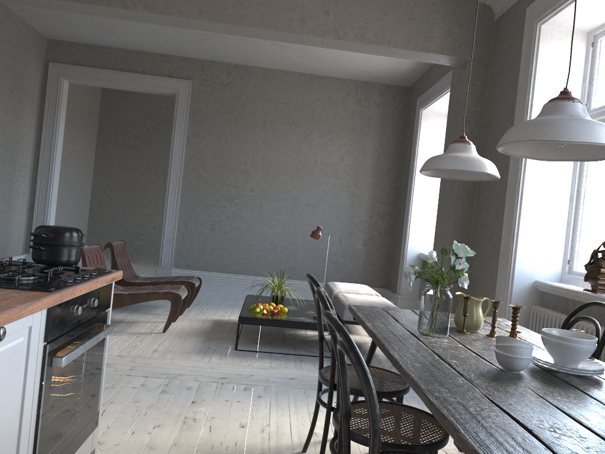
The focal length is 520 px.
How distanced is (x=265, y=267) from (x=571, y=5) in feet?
17.2

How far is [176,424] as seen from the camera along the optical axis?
280cm

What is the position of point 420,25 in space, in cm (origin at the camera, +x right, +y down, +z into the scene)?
(85, -180, 467)

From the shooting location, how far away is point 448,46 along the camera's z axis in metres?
4.70

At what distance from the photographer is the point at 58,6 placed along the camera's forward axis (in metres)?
4.50

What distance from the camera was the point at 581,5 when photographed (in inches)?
136

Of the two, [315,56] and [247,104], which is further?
[247,104]

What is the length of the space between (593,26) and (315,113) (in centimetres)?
440

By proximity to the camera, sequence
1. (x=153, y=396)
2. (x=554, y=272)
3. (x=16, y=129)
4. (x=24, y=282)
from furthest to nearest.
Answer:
(x=16, y=129) > (x=554, y=272) > (x=153, y=396) > (x=24, y=282)

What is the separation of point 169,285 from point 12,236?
3061 millimetres

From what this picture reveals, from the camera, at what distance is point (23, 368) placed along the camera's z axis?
151 cm

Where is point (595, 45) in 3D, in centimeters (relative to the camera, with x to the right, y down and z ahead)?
(197, -132, 381)

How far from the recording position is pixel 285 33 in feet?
15.1

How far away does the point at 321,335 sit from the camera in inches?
102

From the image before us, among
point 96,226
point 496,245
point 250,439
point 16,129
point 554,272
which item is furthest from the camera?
point 96,226

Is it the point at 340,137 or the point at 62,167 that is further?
the point at 62,167

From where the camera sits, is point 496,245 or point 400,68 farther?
point 400,68

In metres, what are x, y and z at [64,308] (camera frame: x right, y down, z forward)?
(-0.85, 0.27, 1.71)

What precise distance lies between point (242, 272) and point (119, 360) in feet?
12.4

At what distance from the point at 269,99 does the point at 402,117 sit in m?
1.97

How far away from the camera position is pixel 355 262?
25.4 ft

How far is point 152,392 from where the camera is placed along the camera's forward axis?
3.24 meters

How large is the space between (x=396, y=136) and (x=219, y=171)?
2.65m
